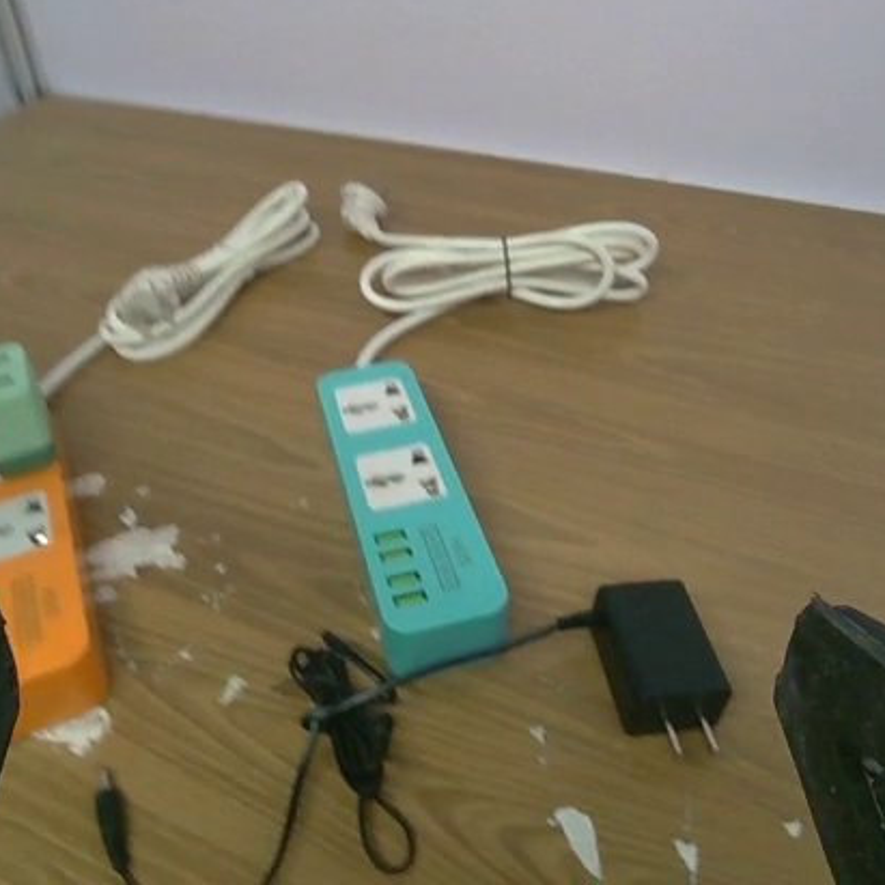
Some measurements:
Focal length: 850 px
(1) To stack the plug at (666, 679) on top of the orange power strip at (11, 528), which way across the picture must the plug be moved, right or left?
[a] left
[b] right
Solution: [a] left
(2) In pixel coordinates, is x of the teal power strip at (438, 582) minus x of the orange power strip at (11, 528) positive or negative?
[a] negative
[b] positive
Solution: [b] positive
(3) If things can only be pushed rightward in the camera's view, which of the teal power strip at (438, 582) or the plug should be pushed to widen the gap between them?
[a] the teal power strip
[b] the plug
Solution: [b] the plug
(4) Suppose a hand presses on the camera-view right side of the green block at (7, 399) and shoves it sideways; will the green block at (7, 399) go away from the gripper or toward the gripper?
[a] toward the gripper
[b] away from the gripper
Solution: [b] away from the gripper
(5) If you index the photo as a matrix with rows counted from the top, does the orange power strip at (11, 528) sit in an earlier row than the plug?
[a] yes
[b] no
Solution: [a] yes
